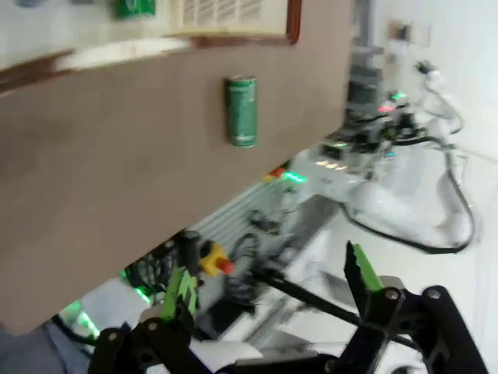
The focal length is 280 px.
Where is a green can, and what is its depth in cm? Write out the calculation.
Location: (241, 87)
Edges: (228, 111), (256, 111)
Size in the image = 256 - 228 = 28 px
Actual size ≈ 5.2 cm
Distance from the camera = focal length * actual size / size in the image = 280 * 5.2 / 28 = 52.0 cm
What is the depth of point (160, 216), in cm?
47.0
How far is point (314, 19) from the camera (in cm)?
65.3
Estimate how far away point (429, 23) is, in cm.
285.9
